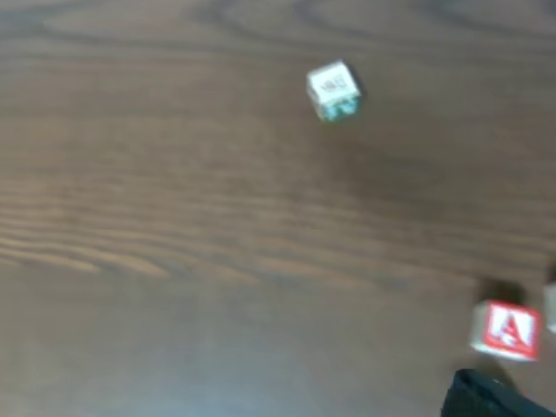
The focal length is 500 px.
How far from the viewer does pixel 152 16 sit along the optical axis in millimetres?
478

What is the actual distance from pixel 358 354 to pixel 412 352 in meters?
0.04

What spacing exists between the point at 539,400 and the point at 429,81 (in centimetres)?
24.9

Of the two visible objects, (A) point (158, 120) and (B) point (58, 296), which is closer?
(B) point (58, 296)

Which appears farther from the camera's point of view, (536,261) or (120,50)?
(120,50)

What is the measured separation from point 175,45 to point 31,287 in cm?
25.5

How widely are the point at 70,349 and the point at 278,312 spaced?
0.17 metres

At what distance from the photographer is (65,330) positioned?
39.1 centimetres

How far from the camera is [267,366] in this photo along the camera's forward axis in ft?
1.23

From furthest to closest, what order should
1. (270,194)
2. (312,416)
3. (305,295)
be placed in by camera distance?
(270,194), (305,295), (312,416)

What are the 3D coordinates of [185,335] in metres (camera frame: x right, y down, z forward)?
(-0.073, 0.099, 0.384)

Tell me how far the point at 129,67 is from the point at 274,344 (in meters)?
0.28

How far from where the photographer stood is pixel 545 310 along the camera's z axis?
373 mm

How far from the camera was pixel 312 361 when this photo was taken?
0.37m

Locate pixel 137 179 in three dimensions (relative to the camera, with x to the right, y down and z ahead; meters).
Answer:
(-0.123, -0.026, 0.427)

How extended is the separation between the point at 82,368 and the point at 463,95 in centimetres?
37.5

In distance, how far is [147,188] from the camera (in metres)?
0.42

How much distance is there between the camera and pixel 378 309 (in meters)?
0.38

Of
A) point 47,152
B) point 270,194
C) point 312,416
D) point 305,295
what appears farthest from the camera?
point 47,152

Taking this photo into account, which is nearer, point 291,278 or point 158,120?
point 291,278

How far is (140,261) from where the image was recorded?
404 millimetres

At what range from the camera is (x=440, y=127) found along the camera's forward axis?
0.42 meters

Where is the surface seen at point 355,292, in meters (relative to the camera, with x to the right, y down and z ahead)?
(0.056, 0.062, 0.386)
